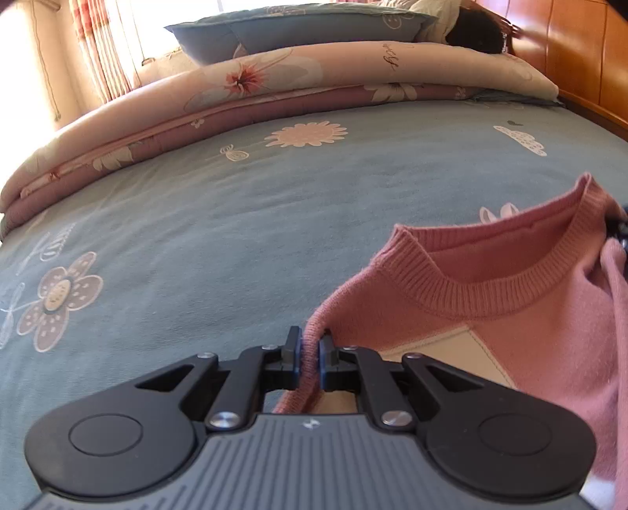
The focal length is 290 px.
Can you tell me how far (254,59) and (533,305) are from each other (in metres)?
0.663

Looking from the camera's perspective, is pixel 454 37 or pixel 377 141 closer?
pixel 377 141

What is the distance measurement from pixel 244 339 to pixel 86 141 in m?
0.765

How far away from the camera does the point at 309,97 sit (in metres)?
0.582

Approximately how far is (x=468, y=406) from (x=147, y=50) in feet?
8.577

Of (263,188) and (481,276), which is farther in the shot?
(263,188)

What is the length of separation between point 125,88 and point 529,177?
2.425 m

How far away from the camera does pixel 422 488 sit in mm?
39

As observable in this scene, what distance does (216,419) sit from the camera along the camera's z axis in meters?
0.060

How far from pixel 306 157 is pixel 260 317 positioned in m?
0.282

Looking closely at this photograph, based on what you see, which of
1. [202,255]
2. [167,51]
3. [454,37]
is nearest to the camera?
[202,255]

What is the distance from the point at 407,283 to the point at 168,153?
2.094ft

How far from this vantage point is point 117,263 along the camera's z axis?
0.950 feet

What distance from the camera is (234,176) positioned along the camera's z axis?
0.396m

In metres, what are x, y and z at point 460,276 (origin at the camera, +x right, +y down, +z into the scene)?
(0.093, 0.008, 0.165)

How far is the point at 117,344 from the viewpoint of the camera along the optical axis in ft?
0.663

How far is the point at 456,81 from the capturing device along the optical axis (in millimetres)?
578

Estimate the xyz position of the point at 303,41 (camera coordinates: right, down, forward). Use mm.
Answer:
(-20, -571, 589)

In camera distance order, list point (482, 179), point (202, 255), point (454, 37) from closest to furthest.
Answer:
point (202, 255), point (482, 179), point (454, 37)

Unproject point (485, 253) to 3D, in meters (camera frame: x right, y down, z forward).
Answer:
(0.113, -0.007, 0.166)

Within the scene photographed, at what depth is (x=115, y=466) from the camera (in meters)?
0.039

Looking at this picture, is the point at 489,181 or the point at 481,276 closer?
the point at 481,276

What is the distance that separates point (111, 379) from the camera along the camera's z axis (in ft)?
0.578
